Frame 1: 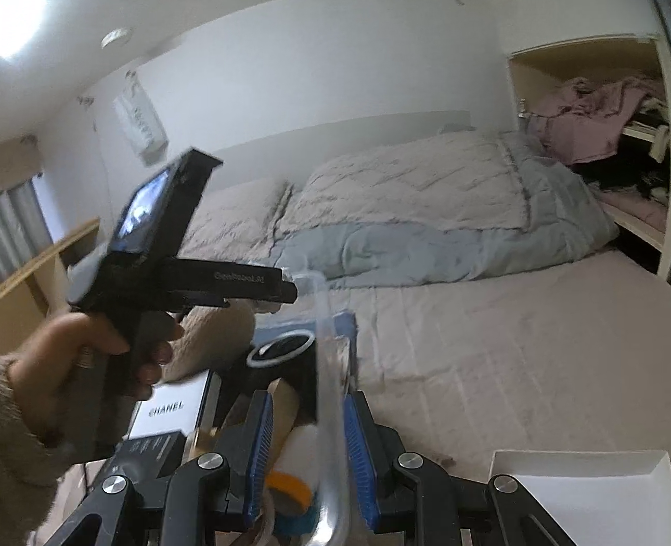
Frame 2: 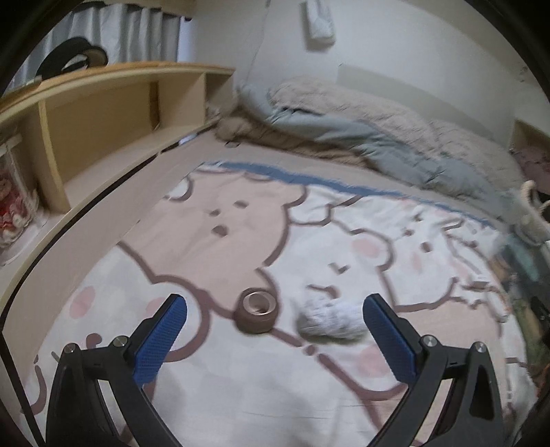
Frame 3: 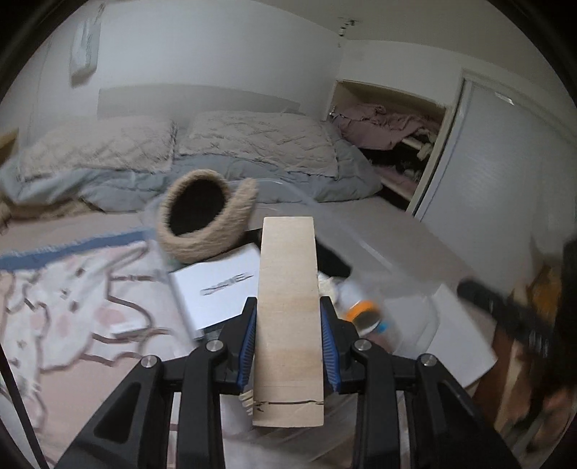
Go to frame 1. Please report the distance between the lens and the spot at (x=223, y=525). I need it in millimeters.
58 millimetres
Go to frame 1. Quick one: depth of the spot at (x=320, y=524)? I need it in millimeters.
141 millimetres
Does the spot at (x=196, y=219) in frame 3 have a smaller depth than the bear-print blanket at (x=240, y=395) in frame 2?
nope
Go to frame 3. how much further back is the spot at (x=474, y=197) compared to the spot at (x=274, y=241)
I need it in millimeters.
570 millimetres
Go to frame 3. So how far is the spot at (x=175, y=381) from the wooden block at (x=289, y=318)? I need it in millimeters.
60 millimetres
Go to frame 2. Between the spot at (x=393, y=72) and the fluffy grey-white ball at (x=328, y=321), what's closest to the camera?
the fluffy grey-white ball at (x=328, y=321)
